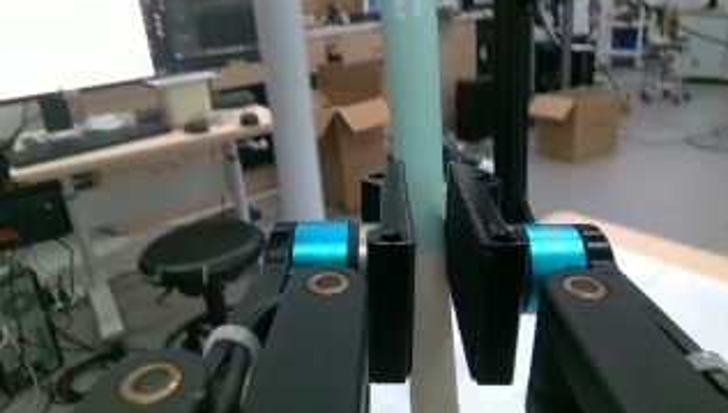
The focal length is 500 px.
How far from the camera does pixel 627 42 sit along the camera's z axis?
17.079 ft

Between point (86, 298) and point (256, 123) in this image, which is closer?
point (256, 123)

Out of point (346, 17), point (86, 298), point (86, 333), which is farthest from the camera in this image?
point (346, 17)

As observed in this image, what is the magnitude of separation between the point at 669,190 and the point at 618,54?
11.197ft

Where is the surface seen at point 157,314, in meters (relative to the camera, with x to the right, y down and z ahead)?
(-0.745, 0.390, 1.848)

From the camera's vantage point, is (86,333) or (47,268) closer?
(86,333)

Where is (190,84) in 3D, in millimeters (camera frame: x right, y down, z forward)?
(-590, -416, 1697)

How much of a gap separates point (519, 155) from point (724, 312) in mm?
1095

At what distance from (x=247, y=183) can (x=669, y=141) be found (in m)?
2.702

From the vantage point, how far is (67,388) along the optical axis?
1472 millimetres

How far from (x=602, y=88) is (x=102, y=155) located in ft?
9.314

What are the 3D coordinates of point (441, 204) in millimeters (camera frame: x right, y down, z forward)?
(15, -1, 95)

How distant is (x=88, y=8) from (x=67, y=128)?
0.398 m

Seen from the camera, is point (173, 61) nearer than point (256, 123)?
No

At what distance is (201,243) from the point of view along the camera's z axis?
1.294 meters

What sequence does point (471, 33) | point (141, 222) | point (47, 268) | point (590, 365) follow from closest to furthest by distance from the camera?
point (590, 365), point (47, 268), point (141, 222), point (471, 33)

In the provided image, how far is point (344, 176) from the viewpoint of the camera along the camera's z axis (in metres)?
2.458

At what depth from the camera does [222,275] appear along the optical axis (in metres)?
1.204

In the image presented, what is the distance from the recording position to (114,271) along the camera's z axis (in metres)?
2.176

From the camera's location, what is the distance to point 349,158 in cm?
244.2

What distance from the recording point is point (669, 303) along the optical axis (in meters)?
0.567

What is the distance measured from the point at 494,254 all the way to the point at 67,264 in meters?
2.541

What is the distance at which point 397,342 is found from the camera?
0.078 m
